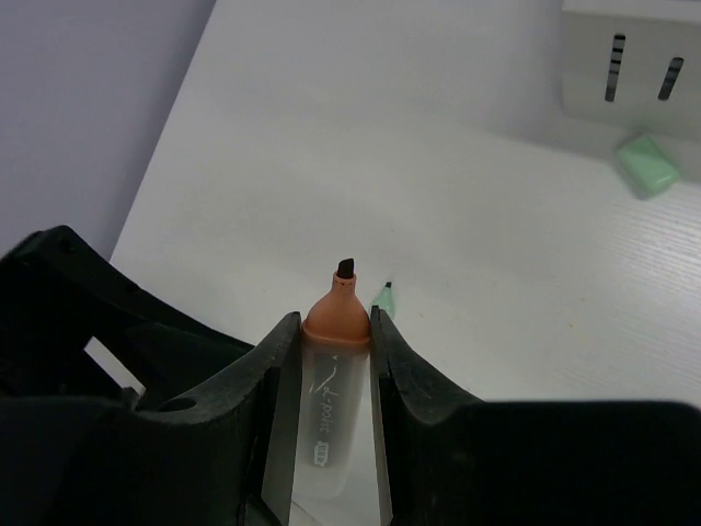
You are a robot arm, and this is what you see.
In terms of distance to the camera, between the spot at pixel (280, 316) and the spot at pixel (505, 300) the larger belongs to the spot at pixel (280, 316).
The distance from the camera to the spot at pixel (382, 306) is 0.384 m.
Comparing how far the spot at pixel (450, 220) and the spot at pixel (261, 363) are from the camera, the farther is the spot at pixel (450, 220).
Between the spot at pixel (308, 110) and the spot at pixel (440, 317), the lens is nearest to the spot at pixel (440, 317).
The spot at pixel (308, 110) and the spot at pixel (450, 220) sit about 0.206 m from each other.
